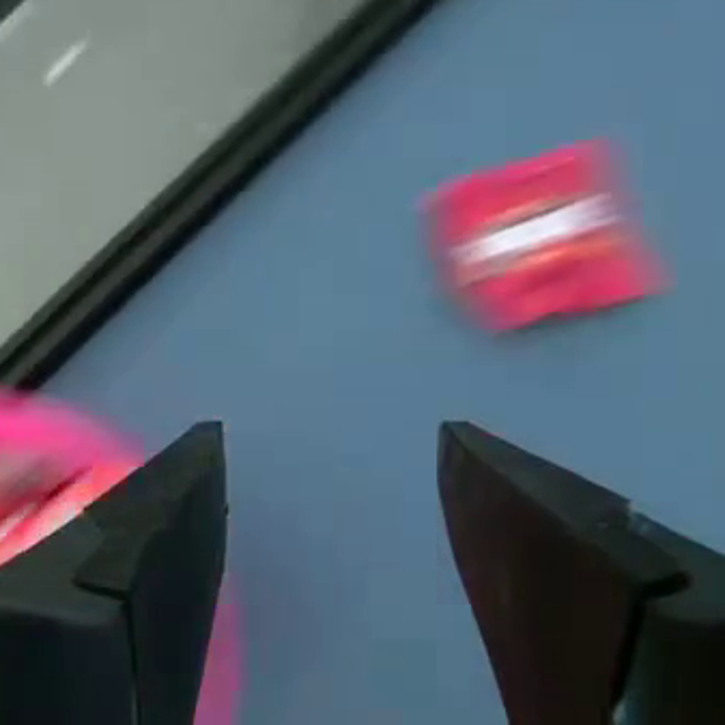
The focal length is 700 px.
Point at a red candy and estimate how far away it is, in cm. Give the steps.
Pixel: (538, 244)
Opposite edges: (445, 269), (625, 216)
Size in the image = sqrt((625 - 445)^2 + (269 - 216)^2) = 188 px
Actual size ≈ 8.1 cm
Distance = focal length * actual size / size in the image = 700 * 8.1 / 188 = 30.2 cm
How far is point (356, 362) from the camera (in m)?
0.306
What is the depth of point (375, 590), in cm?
28.1
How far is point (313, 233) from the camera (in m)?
0.325
